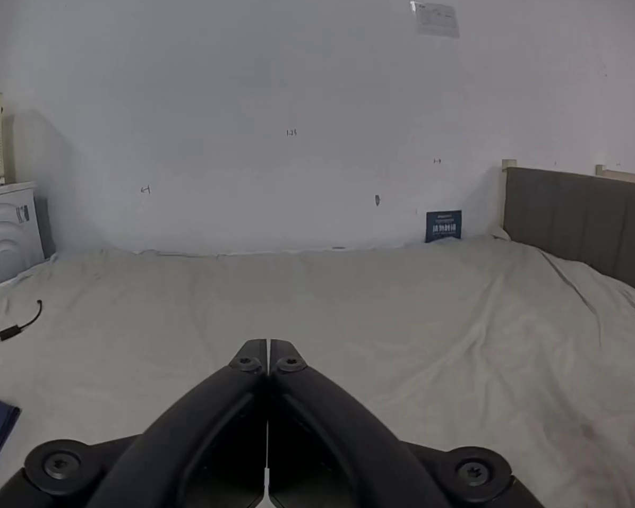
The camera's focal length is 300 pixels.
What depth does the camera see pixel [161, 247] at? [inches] Looks like 47.5 inches.
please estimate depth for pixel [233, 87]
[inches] Around 40.5 inches.
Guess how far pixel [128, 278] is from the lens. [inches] Roughly 32.8 inches from the viewpoint.
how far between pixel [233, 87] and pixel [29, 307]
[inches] Estimated: 41.7 inches.
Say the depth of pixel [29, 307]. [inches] Approximately 22.3 inches.
